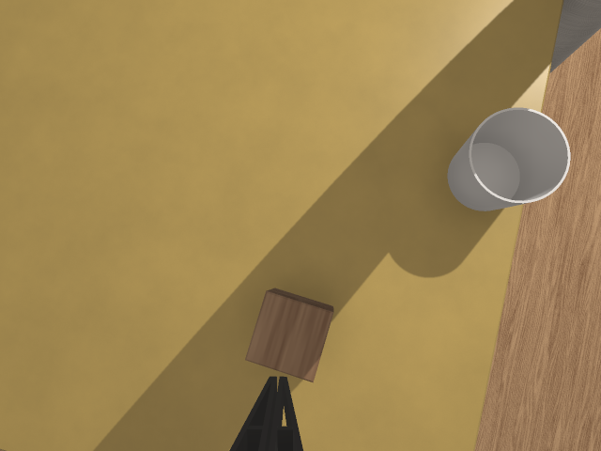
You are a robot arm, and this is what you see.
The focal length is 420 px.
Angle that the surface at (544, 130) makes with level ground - 87°
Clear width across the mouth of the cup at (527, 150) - 69 mm
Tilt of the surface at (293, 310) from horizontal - 0°
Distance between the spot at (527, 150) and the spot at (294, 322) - 243 mm
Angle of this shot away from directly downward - 7°
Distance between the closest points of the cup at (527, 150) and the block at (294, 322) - 145 mm
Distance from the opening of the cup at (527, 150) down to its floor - 69 mm
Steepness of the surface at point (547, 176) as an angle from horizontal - 87°
